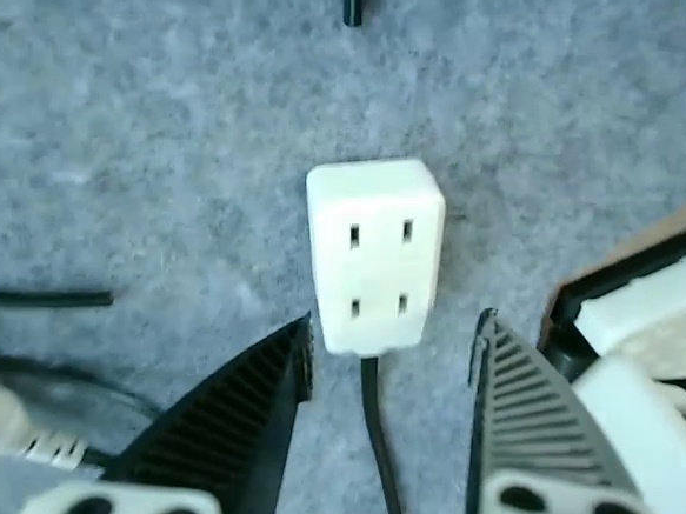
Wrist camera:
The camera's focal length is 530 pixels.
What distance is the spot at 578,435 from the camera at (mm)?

About 89 mm.

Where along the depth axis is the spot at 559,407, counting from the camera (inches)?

About 3.8 in.

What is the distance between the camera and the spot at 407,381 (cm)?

About 19.2 cm.

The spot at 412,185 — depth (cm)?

About 14.1 cm.

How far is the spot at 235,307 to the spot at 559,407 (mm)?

About 100 mm.

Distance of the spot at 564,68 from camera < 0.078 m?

No.

